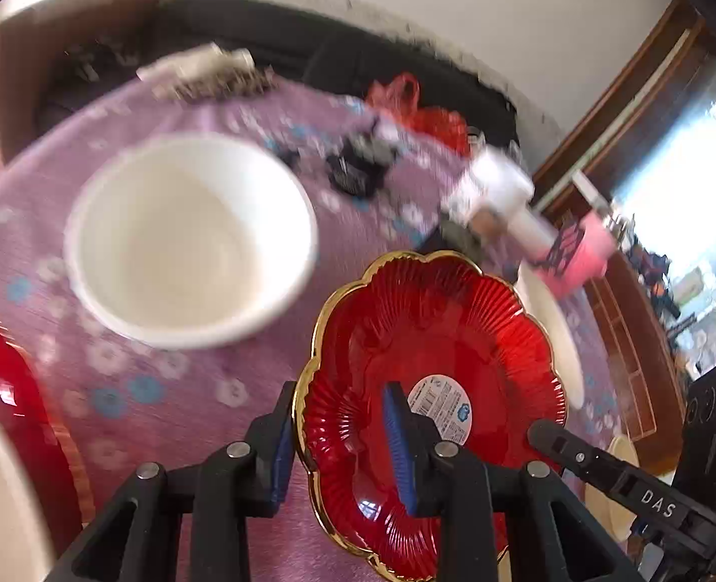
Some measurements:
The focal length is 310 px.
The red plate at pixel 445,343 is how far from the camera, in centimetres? ~16.8 centimetres
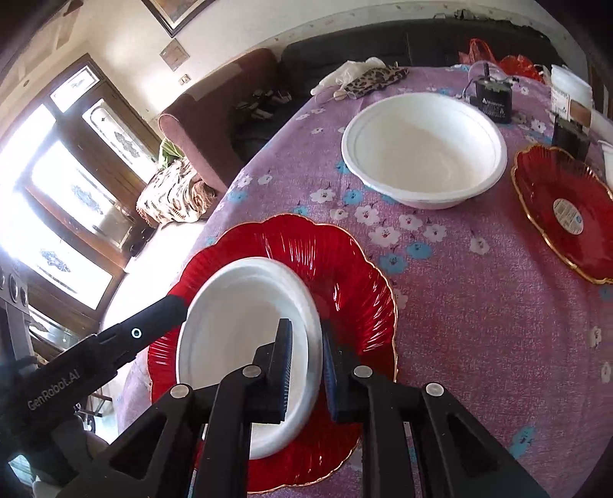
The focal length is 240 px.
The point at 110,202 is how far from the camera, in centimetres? ~209.5 centimetres
